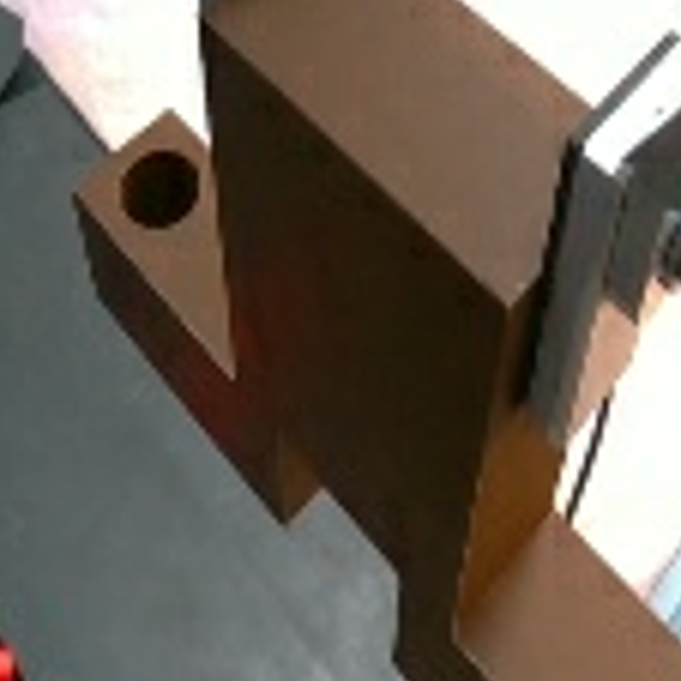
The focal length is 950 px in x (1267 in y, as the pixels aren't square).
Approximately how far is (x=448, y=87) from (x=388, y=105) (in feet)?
0.03

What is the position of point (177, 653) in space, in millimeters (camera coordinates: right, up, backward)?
(-82, -119, -472)

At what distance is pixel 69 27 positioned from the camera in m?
0.74

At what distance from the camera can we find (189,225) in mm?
248

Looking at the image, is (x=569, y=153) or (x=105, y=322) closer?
(x=569, y=153)

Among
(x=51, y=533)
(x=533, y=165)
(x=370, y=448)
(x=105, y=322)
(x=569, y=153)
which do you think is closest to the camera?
(x=569, y=153)

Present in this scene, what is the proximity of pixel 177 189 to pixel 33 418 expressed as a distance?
302 mm

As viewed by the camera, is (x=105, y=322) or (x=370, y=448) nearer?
(x=370, y=448)

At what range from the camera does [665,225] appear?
0.401ft

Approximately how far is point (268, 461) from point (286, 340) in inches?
1.73

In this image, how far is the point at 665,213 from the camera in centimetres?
12.0

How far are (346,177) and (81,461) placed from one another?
40.7 cm

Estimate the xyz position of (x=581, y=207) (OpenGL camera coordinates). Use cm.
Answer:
(3.2, 1.3, -12.4)

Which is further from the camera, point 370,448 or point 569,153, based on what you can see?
point 370,448

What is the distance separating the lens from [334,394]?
184mm

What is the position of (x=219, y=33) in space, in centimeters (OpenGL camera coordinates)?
(-2.0, 3.8, -16.0)

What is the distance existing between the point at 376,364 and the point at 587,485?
0.41 m

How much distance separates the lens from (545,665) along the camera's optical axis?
191 millimetres

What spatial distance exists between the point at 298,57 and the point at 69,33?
0.63 meters

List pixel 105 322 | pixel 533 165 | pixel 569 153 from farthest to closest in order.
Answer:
pixel 105 322
pixel 533 165
pixel 569 153

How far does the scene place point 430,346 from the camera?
15.2cm

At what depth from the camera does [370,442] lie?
181 millimetres

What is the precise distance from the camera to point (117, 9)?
72.2 centimetres
